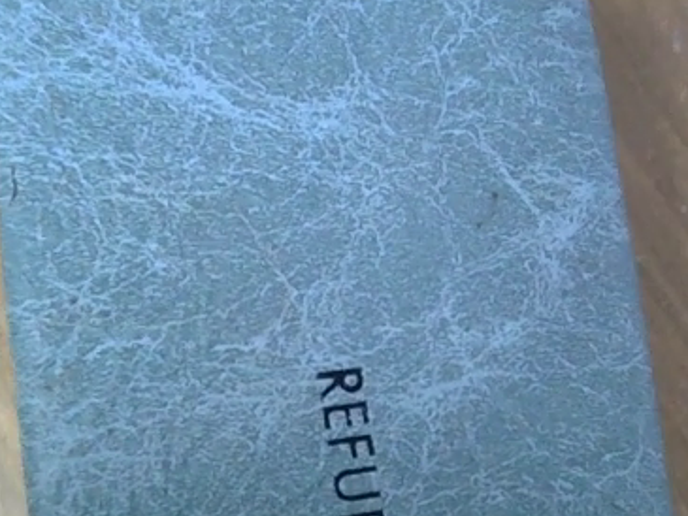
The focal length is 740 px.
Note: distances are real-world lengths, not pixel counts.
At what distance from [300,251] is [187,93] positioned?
0.020 meters

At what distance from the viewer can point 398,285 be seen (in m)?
0.074

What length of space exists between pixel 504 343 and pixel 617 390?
13mm

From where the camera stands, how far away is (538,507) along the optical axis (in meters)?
0.071

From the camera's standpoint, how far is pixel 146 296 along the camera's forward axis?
7.3 cm

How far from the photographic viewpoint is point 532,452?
0.236ft

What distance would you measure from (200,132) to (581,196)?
3.9cm

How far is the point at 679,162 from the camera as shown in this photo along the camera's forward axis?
113 mm

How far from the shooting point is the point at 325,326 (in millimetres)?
73

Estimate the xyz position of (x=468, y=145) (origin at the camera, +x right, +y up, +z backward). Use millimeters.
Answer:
(13, 11, -77)

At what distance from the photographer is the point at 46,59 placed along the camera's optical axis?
0.252ft

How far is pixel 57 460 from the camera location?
0.231 feet

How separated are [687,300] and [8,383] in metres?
0.101

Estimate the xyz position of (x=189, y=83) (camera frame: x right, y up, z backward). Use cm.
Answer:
(-1.5, 1.7, -7.7)

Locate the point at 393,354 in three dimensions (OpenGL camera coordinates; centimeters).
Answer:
(0.5, -1.0, -7.3)

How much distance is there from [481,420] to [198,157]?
3.9 centimetres

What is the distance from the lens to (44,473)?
70 mm

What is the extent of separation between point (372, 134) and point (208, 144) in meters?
0.016
